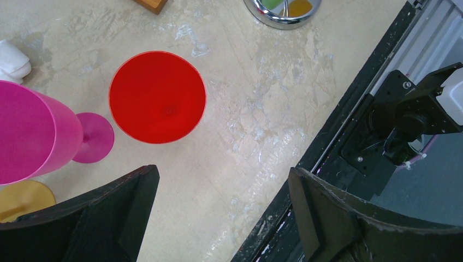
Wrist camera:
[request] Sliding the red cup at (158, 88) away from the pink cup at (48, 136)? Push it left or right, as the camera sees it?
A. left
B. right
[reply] B.
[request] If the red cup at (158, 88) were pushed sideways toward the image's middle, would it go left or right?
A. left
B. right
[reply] B.
